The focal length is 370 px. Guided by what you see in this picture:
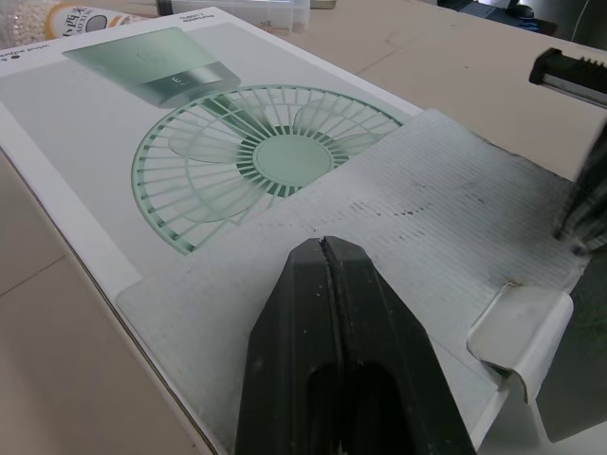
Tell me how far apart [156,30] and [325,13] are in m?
0.377

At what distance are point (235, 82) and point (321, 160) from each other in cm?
6.6

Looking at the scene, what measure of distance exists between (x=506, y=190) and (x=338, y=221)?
67mm

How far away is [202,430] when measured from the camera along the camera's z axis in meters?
0.075

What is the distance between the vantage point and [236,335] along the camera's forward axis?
89mm

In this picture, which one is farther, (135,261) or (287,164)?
(287,164)

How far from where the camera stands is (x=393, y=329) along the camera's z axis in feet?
0.211

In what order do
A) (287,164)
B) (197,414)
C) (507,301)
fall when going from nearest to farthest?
(197,414) < (507,301) < (287,164)

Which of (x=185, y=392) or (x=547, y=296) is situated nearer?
(x=185, y=392)

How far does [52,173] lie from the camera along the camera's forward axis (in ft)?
0.412

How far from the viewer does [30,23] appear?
0.310 meters

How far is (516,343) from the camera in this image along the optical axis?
0.094 m

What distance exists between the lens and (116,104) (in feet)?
0.503

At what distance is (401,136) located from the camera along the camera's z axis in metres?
0.154

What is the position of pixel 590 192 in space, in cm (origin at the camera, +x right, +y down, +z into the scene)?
(7.9, -0.9, 10.2)

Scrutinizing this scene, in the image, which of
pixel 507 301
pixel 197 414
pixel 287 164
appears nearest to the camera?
pixel 197 414

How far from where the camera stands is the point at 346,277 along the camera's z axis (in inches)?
2.96

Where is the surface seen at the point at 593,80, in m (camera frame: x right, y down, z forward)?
(0.108, -0.055, 0.137)

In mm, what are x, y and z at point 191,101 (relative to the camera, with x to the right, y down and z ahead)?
(-48, -53, 159)

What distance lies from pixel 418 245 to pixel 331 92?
0.096 meters

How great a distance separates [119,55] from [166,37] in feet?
0.102

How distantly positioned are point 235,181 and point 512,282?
9.3cm

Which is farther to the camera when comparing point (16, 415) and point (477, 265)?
point (16, 415)
